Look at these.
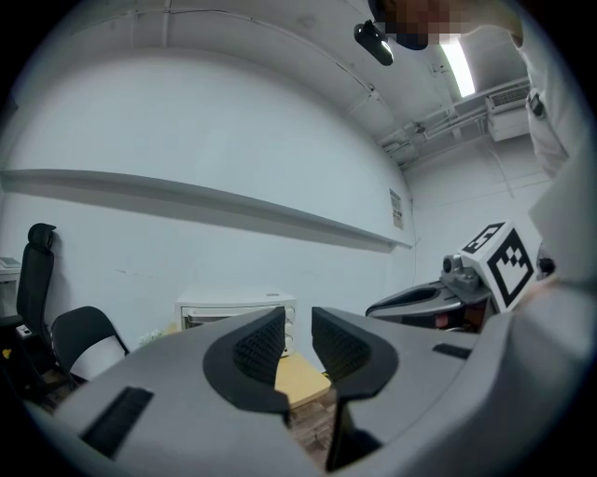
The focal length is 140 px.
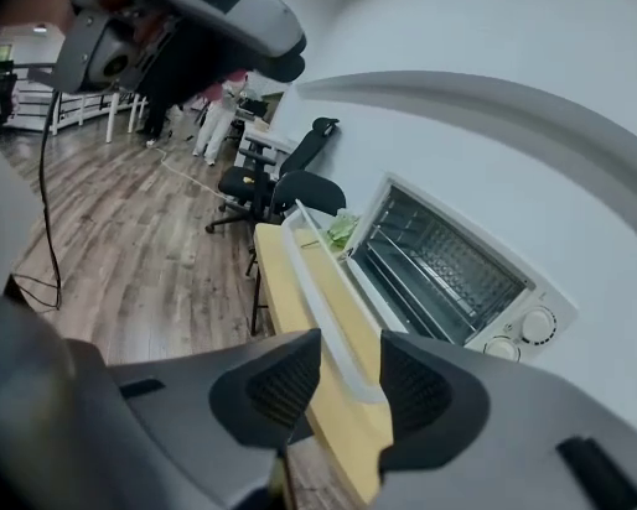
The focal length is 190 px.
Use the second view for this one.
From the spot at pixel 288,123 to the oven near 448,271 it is 3126 mm.
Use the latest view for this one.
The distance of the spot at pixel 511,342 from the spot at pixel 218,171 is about 3069 mm.
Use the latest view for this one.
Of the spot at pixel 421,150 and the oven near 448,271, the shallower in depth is the oven near 448,271.
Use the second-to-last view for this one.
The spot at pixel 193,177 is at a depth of 604 mm.
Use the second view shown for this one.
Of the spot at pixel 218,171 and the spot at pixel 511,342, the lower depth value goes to the spot at pixel 511,342.
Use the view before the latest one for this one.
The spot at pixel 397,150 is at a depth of 1912 mm.
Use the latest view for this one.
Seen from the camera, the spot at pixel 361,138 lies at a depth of 1102 mm.
